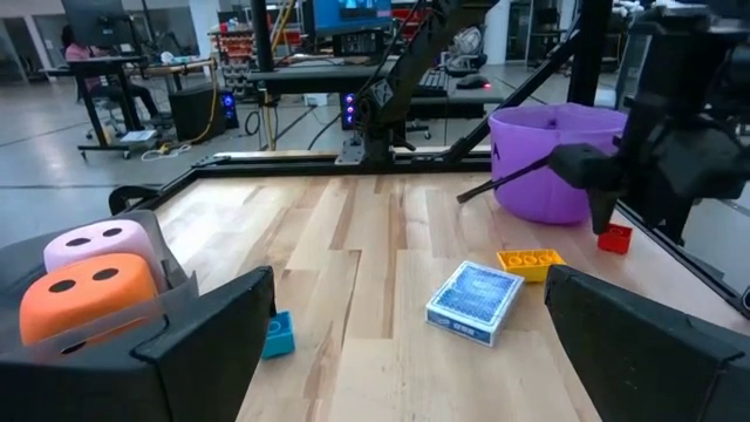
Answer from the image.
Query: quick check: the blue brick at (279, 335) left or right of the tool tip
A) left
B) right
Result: A
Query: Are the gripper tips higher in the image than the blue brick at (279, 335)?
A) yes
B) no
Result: A
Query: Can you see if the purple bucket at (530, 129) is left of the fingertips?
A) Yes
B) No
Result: B
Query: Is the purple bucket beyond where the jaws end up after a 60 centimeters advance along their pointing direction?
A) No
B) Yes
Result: A
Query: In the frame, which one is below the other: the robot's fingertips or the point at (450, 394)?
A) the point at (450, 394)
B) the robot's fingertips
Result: A
